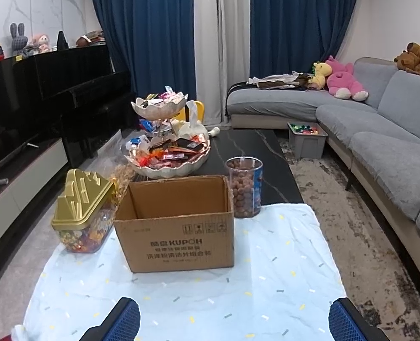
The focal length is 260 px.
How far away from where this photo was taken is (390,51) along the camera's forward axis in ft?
6.466

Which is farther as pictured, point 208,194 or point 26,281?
point 26,281

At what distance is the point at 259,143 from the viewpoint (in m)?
1.175

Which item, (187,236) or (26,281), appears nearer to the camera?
(187,236)

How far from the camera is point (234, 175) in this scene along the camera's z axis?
0.646 m

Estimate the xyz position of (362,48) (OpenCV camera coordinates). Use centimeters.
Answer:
(169.8, -155.2, 243.2)

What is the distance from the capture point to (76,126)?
1.980m

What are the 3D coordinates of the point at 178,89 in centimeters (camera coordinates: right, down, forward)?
(-34.9, -89.4, 274.6)

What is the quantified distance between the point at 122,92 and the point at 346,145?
2.247 metres

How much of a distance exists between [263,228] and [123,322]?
581 mm

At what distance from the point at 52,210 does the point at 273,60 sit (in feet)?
8.400

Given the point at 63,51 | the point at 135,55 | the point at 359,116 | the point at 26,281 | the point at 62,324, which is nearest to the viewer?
the point at 62,324

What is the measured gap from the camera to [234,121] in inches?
86.70

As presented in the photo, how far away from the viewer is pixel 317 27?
2385 millimetres

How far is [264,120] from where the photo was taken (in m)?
2.138

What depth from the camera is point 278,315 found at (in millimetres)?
409

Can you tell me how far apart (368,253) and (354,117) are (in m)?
0.976

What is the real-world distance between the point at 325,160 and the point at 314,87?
3.065 ft

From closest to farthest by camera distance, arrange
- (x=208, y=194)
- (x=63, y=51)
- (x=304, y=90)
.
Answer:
(x=208, y=194)
(x=63, y=51)
(x=304, y=90)

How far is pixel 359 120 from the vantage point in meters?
1.505

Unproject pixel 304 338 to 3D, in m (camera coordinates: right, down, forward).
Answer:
(0.161, 0.284, 0.356)

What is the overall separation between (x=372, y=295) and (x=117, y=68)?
3154 millimetres

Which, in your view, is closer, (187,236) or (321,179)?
(187,236)
